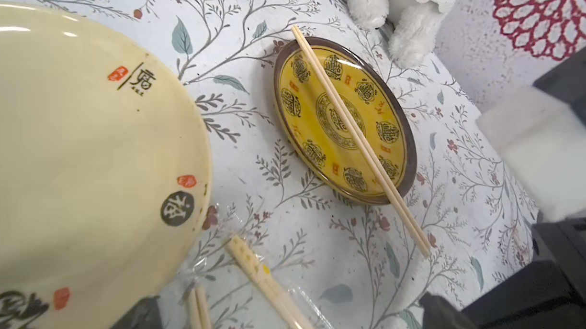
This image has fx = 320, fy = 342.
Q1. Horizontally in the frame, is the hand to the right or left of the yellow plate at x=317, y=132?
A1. Left.

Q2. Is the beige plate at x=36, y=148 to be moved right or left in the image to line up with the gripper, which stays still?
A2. Right.

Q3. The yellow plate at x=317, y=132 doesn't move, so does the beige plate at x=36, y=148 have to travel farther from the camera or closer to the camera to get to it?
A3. Farther.

